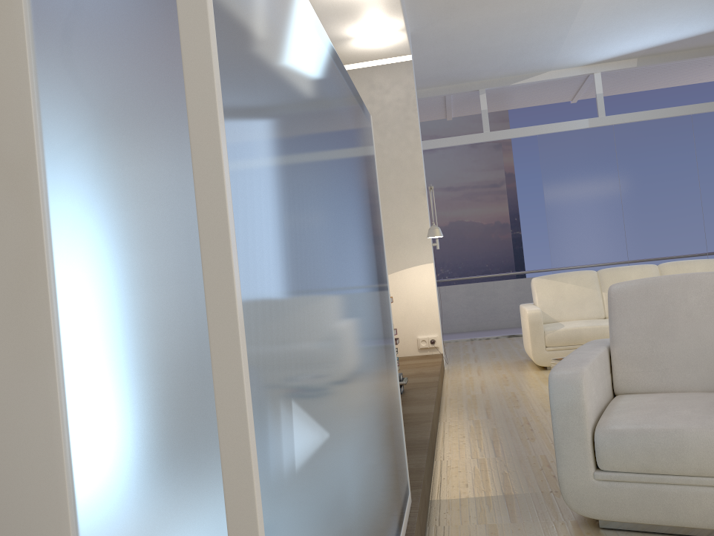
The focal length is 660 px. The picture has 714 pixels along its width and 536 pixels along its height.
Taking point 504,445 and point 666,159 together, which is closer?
point 504,445

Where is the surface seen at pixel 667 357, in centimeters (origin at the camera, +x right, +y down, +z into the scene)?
(128, 37, 273)

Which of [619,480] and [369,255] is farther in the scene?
[619,480]

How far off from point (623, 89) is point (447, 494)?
8922 mm

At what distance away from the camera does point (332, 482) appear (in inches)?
43.7

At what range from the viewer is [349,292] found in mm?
1490

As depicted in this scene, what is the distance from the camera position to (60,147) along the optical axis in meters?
0.76

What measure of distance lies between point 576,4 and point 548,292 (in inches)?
117

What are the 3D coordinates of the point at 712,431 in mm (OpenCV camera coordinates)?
(1161, 535, 2167)

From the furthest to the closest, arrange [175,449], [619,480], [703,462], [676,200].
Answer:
[676,200] → [619,480] → [703,462] → [175,449]

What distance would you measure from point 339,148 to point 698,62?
9.24 meters

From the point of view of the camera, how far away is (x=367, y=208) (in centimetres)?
198

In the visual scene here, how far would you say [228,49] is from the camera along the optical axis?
796mm

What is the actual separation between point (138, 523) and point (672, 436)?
6.51 feet

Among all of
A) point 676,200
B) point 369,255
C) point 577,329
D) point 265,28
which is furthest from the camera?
point 676,200

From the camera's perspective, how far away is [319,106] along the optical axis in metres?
1.36

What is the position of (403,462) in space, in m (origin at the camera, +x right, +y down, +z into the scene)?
(0.16, 0.66, 2.24)

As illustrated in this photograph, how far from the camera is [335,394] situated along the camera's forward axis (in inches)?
47.7

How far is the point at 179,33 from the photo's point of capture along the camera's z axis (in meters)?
0.74

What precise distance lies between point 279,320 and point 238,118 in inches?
10.7

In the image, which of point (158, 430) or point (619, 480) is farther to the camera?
point (619, 480)

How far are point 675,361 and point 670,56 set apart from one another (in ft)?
24.5

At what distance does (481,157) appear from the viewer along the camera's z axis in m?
15.7
